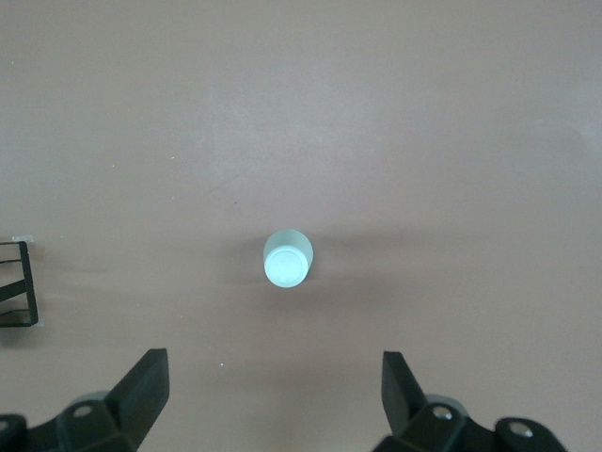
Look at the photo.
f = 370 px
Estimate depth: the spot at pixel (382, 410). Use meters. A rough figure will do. 0.59
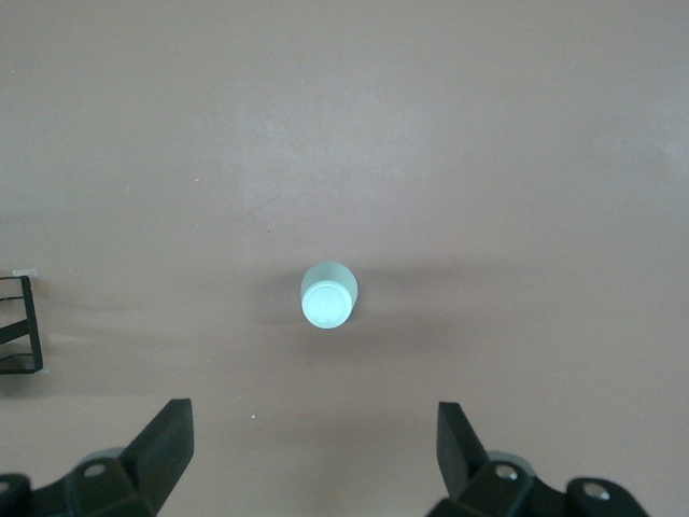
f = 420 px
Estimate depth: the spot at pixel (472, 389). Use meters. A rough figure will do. 0.57
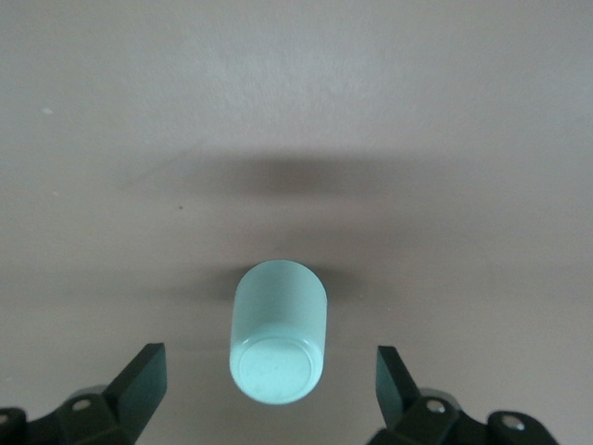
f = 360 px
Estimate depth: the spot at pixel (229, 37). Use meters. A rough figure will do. 0.24
